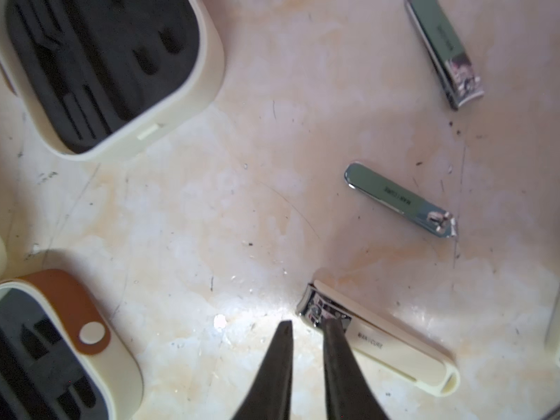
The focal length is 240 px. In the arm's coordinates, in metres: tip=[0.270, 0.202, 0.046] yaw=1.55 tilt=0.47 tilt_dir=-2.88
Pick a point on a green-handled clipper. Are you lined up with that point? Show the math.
Green-handled clipper: pixel (393, 196)
Where the gripper would land: (314, 303)
Error right in the picture ≈ 0.040 m
Error up in the picture ≈ 0.056 m
Picture right, in the arm's axes = (cos(yaw), sin(yaw)) = (cos(1.55), sin(1.55)) = (0.021, 1.000)
Picture up, in the arm's axes = (-sin(yaw), cos(yaw)) = (-1.000, 0.021)
Move = error right · picture right + error up · picture up = 0.040 · (0.021, 1.000) + 0.056 · (-1.000, 0.021) = (-0.055, 0.041) m
Target = tip + move = (0.270, 0.202) + (-0.055, 0.041) = (0.215, 0.243) m
Length of the move = √((-0.055)² + 0.041²) = 0.069 m
Lined up (within 0.02 m)? 0.069 ≥ 0.02, so no
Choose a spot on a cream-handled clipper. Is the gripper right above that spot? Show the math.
Cream-handled clipper: pixel (374, 336)
Where the gripper would land: (314, 303)
Error right in the picture ≈ 0.033 m
Error up in the picture ≈ -0.015 m
Picture right, in the arm's axes = (cos(yaw), sin(yaw)) = (cos(1.55), sin(1.55)) = (0.021, 1.000)
Picture up, in the arm's axes = (-sin(yaw), cos(yaw)) = (-1.000, 0.021)
Move = error right · picture right + error up · picture up = 0.033 · (0.021, 1.000) + (-0.015) · (-1.000, 0.021) = (0.016, 0.033) m
Target = tip + move = (0.270, 0.202) + (0.016, 0.033) = (0.286, 0.235) m
Length of the move = √(0.016² + 0.033²) = 0.037 m
Lined up (within 0.02 m)? 0.037 ≥ 0.02, so no
